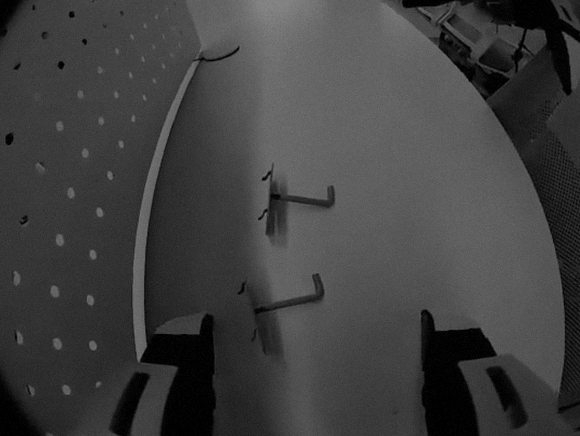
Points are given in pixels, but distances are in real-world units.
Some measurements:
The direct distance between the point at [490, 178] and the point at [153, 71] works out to 31 centimetres.
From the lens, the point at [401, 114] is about 17 centimetres away.
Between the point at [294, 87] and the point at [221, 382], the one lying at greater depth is the point at [294, 87].
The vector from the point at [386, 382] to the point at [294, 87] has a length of 24 centimetres.
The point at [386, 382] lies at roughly 10 centimetres from the camera.
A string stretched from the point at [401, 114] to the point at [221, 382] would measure 24 centimetres.
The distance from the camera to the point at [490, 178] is 14 centimetres.
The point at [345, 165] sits 15 centimetres from the camera.
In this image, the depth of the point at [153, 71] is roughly 15 centimetres.
